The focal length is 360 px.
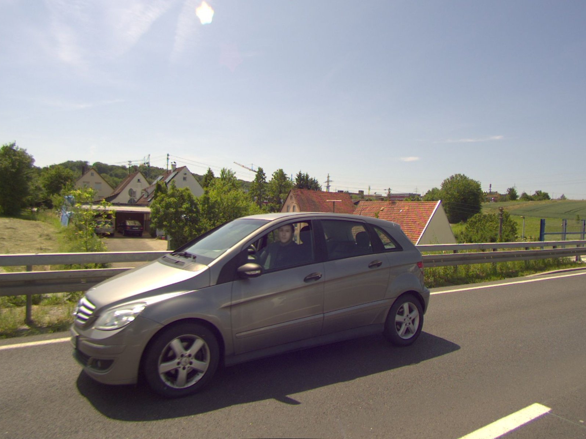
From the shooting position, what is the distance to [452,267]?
4.95 meters

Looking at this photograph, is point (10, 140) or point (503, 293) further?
point (10, 140)

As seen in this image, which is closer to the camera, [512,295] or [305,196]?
[512,295]

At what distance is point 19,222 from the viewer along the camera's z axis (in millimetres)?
32997

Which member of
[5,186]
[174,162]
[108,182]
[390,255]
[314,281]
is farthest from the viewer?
[108,182]

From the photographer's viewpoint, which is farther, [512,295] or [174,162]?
[174,162]

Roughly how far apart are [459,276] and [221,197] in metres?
21.4

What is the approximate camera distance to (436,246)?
4.96 meters

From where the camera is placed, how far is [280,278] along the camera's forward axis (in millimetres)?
3792

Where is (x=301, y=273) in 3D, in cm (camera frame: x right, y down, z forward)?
(9, 56, 385)

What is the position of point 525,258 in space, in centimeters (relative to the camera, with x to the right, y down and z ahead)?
(780, 125, 1230)

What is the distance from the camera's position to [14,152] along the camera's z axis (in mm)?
41535

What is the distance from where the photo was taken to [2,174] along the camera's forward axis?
132 feet

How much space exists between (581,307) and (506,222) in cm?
7290

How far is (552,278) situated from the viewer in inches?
396

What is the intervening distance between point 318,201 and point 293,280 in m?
67.1

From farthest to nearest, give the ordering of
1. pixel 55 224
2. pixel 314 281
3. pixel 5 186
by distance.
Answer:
pixel 5 186 → pixel 55 224 → pixel 314 281

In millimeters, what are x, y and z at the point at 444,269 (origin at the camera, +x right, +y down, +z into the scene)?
(2019, 638, 4866)

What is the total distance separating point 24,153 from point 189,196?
32167 mm

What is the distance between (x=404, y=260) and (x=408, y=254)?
139 millimetres

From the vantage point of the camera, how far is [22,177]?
4077 centimetres

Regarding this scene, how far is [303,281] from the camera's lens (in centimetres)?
375

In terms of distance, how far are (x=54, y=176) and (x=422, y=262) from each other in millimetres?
70701
